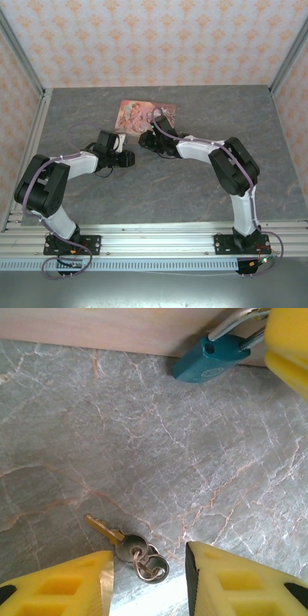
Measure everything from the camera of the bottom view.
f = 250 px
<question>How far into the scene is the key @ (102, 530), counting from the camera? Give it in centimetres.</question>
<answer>10.4 cm.</answer>
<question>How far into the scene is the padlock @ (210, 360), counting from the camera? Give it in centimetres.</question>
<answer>10.6 cm.</answer>
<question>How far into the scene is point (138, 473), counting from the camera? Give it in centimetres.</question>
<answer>11.5 cm.</answer>
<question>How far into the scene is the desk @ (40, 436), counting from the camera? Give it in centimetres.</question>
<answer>9.7 cm.</answer>
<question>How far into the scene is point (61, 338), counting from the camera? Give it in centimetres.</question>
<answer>9.9 cm.</answer>
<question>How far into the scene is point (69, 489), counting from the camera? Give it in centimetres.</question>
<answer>10.1 cm.</answer>
